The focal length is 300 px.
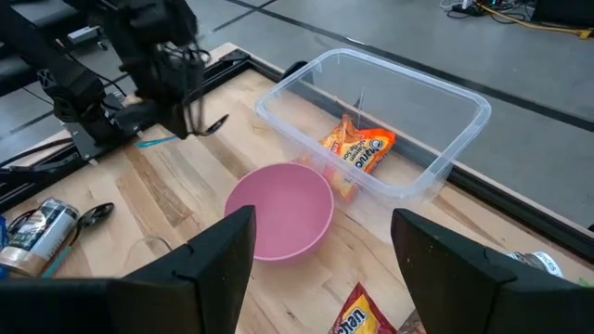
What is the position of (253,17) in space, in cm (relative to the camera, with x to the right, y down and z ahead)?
(-46.9, -163.0, 324.4)

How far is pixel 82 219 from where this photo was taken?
0.52 meters

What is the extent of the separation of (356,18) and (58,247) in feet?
9.87

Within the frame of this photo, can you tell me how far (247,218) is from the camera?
0.09m

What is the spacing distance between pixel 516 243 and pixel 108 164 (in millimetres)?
721

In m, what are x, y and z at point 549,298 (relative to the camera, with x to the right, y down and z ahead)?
(0.040, 0.021, 0.048)

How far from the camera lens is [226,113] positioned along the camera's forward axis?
662 millimetres

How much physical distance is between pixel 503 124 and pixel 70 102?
2.01m

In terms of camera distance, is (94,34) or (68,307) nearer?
(68,307)

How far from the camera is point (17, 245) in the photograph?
45.1 centimetres

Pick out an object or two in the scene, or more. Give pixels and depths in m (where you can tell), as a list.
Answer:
- orange food packet (357, 147): 0.481 m
- clear bin (407, 110)

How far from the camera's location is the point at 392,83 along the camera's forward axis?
1.441 ft

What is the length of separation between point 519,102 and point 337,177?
77.35 inches

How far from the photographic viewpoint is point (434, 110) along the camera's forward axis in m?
0.41

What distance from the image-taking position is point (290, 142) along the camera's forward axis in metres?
0.43

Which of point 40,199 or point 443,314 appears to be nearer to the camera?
point 443,314

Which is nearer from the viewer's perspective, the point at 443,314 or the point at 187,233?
the point at 443,314

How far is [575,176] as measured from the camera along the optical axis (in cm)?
145.1
